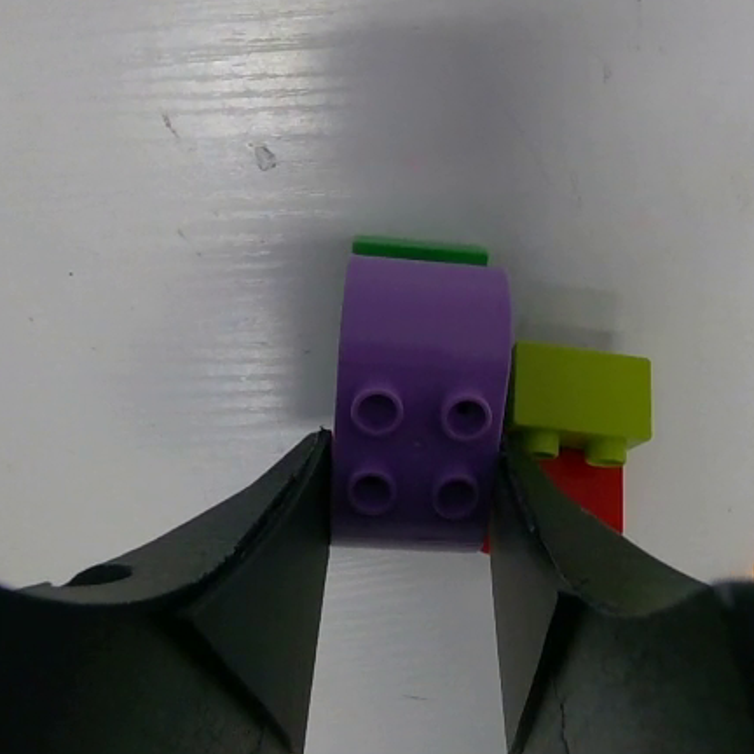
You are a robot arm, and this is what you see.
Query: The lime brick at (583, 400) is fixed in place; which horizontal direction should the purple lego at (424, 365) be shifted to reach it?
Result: right
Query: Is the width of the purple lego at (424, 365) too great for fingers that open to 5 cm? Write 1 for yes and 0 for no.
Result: 0
